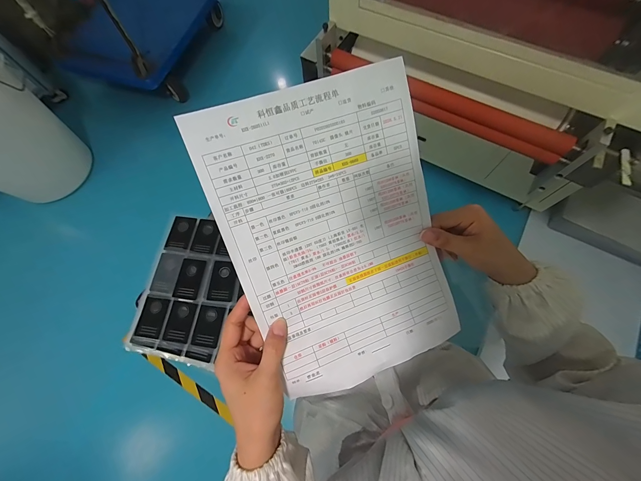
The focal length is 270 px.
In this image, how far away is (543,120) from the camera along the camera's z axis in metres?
0.456

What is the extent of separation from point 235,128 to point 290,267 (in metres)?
0.136

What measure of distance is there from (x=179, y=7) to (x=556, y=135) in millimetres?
1726

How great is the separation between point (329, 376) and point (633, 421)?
0.233 metres

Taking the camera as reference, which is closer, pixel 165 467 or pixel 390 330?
pixel 390 330

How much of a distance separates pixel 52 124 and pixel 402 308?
1.704 meters

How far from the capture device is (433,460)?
225 millimetres

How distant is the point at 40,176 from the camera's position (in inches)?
51.91

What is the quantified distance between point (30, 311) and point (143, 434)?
94.3cm

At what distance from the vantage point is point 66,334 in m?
1.604

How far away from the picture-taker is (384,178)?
27.9 centimetres

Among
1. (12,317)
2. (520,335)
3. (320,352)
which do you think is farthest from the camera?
(12,317)

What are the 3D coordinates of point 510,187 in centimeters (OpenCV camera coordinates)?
(69.7, -19.4, 100.6)

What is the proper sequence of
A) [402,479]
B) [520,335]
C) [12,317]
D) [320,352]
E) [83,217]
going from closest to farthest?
[402,479]
[320,352]
[520,335]
[12,317]
[83,217]

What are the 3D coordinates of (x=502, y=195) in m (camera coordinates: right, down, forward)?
(0.712, -0.175, 1.071)

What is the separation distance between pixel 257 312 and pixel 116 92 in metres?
2.050

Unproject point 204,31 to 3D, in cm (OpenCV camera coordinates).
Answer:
(-68.6, -123.6, 162.5)

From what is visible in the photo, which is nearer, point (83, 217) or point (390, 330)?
point (390, 330)

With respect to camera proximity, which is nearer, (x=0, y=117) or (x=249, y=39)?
(x=0, y=117)

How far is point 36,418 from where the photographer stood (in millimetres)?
1310

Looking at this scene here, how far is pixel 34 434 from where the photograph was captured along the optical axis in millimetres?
1269

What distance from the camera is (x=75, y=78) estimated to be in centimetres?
151.2

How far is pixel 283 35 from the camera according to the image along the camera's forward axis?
179.2cm
